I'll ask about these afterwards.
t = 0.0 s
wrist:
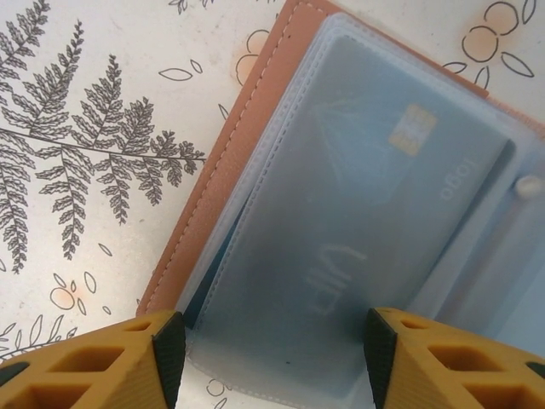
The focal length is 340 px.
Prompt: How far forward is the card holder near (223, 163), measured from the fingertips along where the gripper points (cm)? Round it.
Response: about 2 cm

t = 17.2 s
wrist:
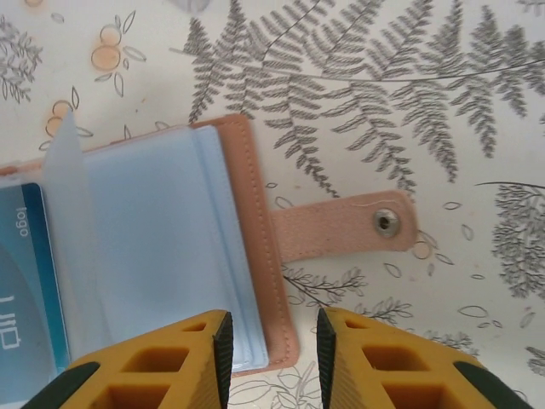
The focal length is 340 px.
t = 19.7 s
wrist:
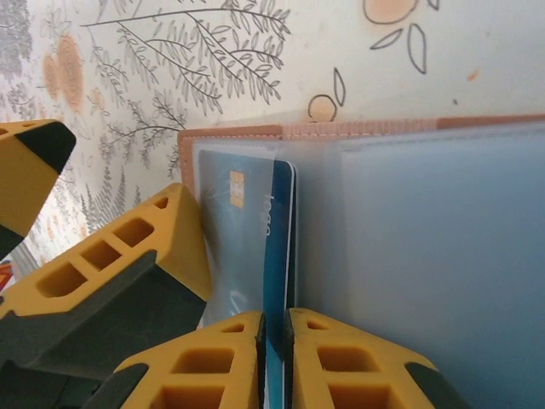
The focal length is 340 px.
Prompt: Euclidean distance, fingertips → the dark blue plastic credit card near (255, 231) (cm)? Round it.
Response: about 3 cm

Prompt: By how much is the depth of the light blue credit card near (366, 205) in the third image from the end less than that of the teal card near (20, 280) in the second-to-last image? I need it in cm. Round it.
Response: 4 cm

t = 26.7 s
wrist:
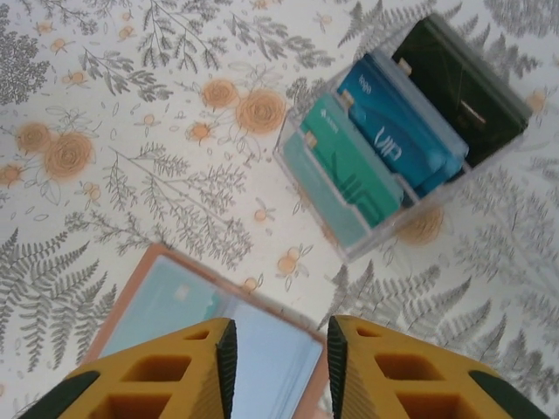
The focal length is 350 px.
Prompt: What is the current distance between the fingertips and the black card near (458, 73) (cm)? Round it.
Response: about 18 cm

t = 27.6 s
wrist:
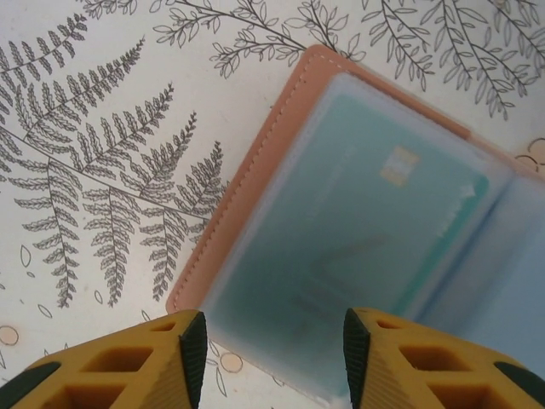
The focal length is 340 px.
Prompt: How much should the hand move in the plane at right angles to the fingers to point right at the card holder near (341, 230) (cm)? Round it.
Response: right: 2 cm; up: 2 cm

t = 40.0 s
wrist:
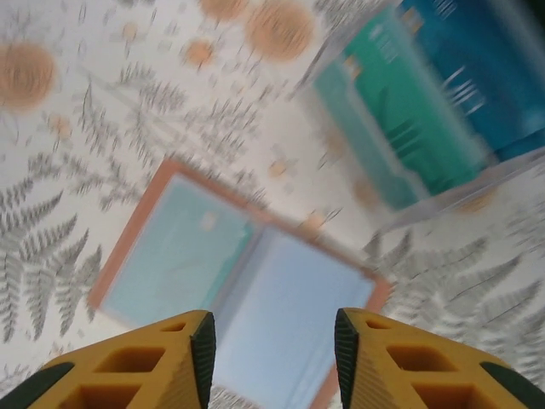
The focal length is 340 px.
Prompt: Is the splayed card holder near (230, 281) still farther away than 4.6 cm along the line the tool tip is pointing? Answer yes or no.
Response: yes

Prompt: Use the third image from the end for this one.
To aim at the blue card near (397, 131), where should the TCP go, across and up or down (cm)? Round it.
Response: right: 7 cm; up: 2 cm

